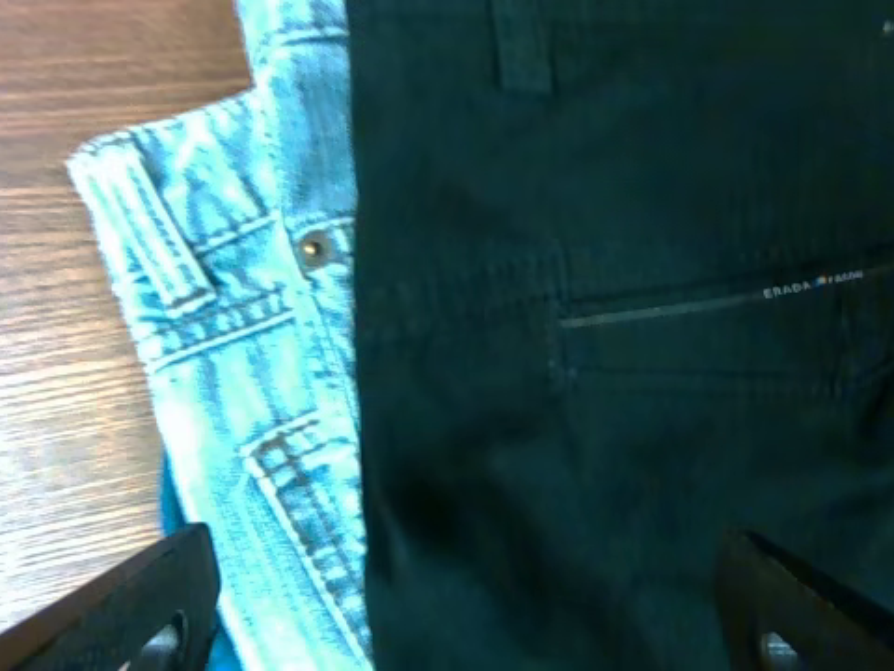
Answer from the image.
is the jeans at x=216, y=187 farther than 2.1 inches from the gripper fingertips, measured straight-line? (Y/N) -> Y
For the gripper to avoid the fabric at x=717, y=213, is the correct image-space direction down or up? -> Down
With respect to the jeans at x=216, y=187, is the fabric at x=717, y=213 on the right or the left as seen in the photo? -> Right
